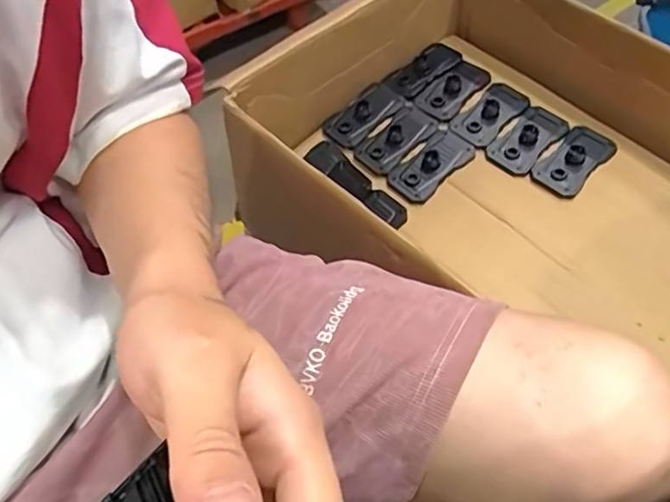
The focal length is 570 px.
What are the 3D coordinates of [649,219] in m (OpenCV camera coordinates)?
(0.363, -0.036, 0.644)

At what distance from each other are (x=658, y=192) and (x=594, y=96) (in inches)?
6.17

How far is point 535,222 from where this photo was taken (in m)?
0.658

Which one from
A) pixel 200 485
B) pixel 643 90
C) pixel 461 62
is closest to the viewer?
pixel 200 485

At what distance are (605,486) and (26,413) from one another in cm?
31.3

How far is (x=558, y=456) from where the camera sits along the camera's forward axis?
298mm

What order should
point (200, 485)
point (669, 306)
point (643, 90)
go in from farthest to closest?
point (643, 90), point (669, 306), point (200, 485)

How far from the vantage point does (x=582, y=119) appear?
0.738m

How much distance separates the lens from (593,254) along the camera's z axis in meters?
0.629

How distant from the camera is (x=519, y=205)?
673mm

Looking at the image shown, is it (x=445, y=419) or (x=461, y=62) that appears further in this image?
(x=461, y=62)

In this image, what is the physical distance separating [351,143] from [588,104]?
0.319 meters

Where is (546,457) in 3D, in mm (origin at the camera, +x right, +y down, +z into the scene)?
(113, 110, 300)

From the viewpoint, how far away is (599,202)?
666 mm

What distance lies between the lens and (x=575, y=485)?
0.984 feet

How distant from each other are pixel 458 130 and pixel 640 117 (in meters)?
0.225

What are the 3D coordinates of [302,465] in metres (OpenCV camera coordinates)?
(-0.010, 0.066, 0.179)

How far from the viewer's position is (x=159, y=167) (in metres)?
0.321

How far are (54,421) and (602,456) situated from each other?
0.987 feet

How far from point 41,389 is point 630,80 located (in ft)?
2.243

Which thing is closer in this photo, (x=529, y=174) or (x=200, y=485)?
(x=200, y=485)

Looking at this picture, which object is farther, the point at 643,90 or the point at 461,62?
the point at 461,62

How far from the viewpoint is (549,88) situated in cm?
78.4
